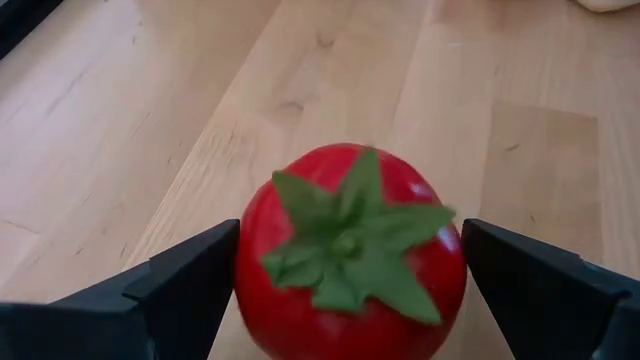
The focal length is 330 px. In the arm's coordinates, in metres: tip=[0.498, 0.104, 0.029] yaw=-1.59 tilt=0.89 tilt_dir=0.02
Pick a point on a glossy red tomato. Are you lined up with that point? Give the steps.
Glossy red tomato: at (349, 261)
Spot straight below the gripper: (352, 239)
Gap right in the picture: about -0.002 m
Gap up in the picture: about -0.017 m
Picture right, in the arm's axes = (cos(yaw), sin(yaw)) = (cos(-1.59), sin(-1.59)) = (-0.019, -1.000)
Picture up, in the arm's axes = (-sin(yaw), cos(yaw)) = (1.000, -0.019)
Move = gap right * picture right + gap up * picture up = -0.002 * (-0.019, -1.000) + (-0.017) * (1.000, -0.019) = (-0.017, 0.002) m
Target = tip + move = (0.498, 0.104) + (-0.017, 0.002) = (0.481, 0.106) m
Distance to move = sqrt((-0.017)^2 + 0.002^2) = 0.017 m
Lined up (within 0.02 m)? 0.017 < 0.02, so yes
